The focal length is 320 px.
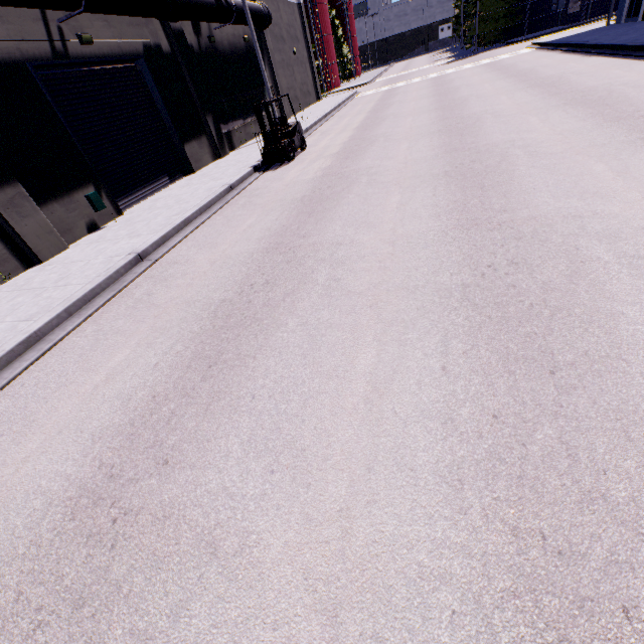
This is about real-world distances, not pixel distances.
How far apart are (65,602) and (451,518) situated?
2.91m

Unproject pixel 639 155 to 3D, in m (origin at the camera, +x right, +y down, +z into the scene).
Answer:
(5.95, -3.12, 6.04)

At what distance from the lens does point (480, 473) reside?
242cm

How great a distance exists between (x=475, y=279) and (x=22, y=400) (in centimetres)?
652

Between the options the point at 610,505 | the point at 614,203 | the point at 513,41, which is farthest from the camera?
the point at 513,41

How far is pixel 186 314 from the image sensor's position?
5398mm

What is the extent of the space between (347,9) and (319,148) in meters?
63.6

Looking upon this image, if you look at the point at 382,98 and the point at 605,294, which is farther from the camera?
the point at 382,98

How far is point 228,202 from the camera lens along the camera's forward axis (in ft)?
34.6

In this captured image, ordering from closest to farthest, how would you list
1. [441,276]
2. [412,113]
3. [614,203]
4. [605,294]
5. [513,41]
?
[605,294]
[441,276]
[614,203]
[412,113]
[513,41]

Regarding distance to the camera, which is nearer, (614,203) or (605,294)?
(605,294)

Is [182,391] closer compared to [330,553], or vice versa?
[330,553]

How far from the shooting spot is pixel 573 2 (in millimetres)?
34375

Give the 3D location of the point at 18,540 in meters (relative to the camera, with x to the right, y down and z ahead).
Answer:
(-2.72, 1.96, 2.89)

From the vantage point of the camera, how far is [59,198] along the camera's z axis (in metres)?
9.78

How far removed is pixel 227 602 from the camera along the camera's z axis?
2.17 metres

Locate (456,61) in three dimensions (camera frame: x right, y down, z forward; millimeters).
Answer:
(14380, -27844, 34469)

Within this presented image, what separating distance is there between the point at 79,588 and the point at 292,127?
15.2m

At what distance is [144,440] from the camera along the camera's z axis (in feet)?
11.4

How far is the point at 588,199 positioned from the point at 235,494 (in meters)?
6.58

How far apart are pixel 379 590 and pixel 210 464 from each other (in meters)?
1.77

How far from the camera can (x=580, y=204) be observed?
5145mm

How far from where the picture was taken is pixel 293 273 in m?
5.64
